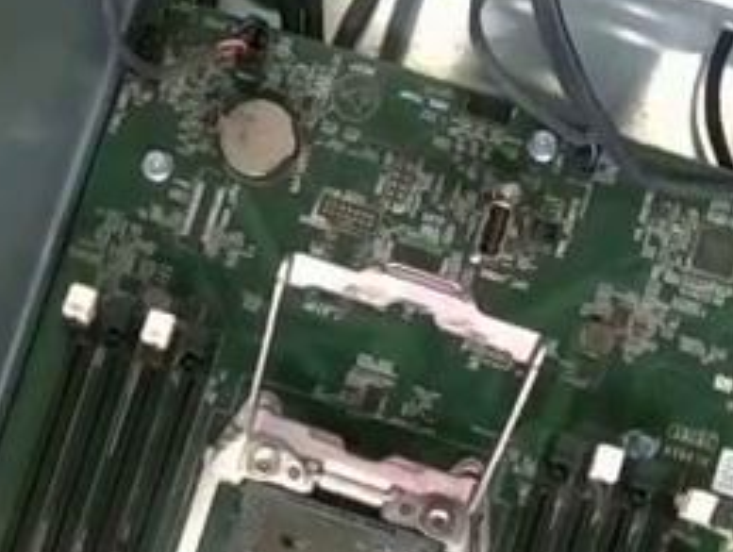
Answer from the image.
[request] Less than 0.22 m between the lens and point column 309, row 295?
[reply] no
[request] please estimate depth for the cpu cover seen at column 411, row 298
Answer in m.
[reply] 0.291 m
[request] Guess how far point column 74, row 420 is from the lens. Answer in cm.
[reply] 29.0 cm
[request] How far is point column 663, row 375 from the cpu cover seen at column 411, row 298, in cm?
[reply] 6.8 cm
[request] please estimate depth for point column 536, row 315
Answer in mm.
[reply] 291 mm
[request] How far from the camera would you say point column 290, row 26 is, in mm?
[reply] 308 mm
